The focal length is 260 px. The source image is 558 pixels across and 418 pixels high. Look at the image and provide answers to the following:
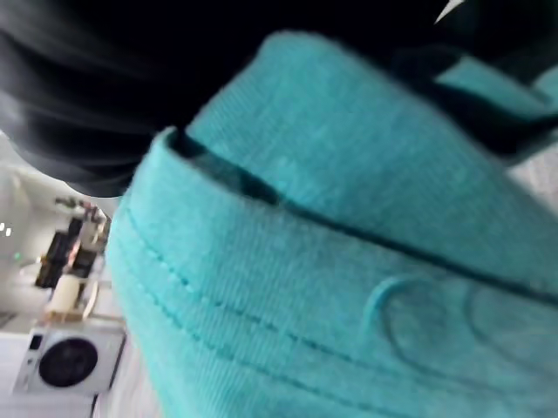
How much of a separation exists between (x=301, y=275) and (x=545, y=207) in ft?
0.108

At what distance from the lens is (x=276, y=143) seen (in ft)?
0.121

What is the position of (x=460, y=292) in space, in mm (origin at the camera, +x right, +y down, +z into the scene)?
(24, 10, 34)

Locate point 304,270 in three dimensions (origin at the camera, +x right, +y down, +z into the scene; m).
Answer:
(0.004, 0.007, 0.036)

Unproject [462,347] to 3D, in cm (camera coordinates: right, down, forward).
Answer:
(2.5, 1.7, 3.4)

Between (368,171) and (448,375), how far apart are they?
0.029 meters

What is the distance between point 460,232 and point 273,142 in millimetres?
28

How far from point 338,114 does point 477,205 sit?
0.069 feet

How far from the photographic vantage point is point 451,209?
0.112 feet

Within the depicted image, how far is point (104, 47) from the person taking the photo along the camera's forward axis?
4.2cm

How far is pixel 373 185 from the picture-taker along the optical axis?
0.035 m

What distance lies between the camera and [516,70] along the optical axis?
2.80 inches

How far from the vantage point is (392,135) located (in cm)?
3.4

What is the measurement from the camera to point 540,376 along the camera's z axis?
0.033 m

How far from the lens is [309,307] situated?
0.119 ft

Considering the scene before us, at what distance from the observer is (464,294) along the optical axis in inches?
1.34
